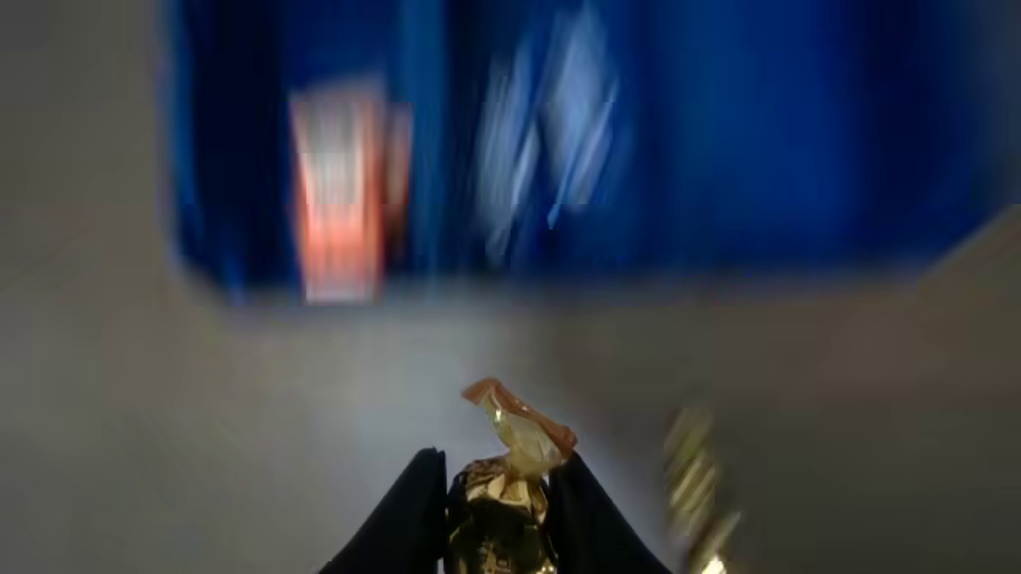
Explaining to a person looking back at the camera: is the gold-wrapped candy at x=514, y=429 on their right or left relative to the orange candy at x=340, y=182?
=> left
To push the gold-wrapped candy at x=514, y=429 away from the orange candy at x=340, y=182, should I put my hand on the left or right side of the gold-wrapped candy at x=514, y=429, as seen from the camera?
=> left
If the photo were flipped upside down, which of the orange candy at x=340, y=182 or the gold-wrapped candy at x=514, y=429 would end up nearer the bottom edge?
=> the orange candy
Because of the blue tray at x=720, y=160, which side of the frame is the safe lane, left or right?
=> left
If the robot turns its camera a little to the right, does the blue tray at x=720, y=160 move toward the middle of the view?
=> yes
